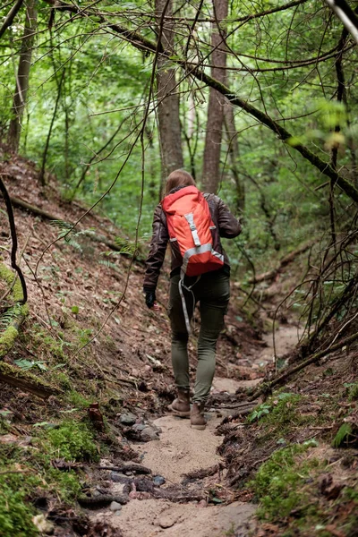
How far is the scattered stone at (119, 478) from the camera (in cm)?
352.0
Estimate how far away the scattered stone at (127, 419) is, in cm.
468.4
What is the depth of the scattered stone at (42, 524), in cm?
258.4
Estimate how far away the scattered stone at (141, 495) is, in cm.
330.9
